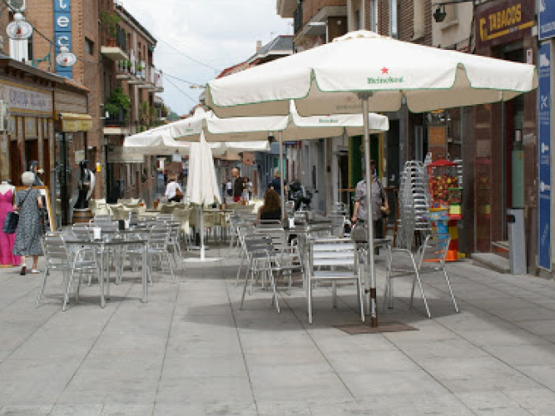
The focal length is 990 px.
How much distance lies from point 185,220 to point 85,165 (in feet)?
20.6

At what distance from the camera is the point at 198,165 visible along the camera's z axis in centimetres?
1807

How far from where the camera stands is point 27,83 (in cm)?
2542

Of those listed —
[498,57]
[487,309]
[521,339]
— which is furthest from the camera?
[498,57]

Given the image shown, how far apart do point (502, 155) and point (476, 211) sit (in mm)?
1173

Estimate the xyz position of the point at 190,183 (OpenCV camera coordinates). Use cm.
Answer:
(-157, -44, 1788)

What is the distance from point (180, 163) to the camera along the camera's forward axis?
6107cm

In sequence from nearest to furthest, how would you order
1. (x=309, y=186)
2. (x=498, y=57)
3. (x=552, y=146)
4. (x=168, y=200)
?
(x=552, y=146) → (x=498, y=57) → (x=168, y=200) → (x=309, y=186)

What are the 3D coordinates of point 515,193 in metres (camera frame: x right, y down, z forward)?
(3.96, -0.24, 16.58)

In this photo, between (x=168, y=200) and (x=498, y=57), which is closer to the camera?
(x=498, y=57)

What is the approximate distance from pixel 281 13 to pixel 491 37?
123 ft

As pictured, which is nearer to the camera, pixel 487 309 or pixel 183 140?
pixel 487 309

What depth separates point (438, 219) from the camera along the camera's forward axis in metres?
17.2

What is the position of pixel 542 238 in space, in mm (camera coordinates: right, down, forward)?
(3764, 432, 14186)

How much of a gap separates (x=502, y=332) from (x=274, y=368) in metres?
2.61

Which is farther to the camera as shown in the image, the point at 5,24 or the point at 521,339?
the point at 5,24

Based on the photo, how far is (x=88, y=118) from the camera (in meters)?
34.5

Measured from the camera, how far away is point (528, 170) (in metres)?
14.9

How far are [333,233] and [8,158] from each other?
10.5 meters

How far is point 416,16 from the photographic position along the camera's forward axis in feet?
73.0

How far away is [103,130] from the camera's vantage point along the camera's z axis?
160ft

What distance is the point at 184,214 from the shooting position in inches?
776

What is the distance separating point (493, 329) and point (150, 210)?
13354mm
